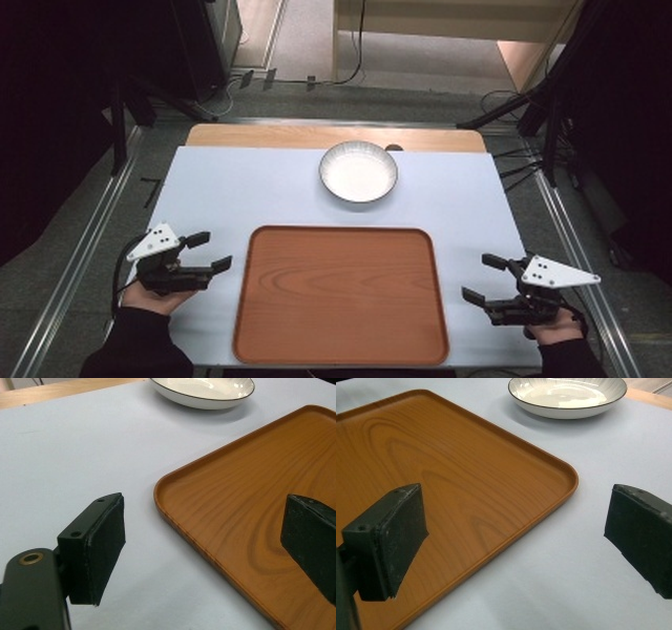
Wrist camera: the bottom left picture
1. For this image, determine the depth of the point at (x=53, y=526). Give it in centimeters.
19.4cm, roughly.
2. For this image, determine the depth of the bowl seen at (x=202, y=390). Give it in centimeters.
40.1cm, roughly.
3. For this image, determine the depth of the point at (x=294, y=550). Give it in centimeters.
9.2cm, roughly.
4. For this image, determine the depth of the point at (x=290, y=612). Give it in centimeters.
15.6cm, roughly.
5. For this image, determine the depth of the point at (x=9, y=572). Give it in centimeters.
6.4cm, roughly.
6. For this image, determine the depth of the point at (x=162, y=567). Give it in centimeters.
17.6cm, roughly.
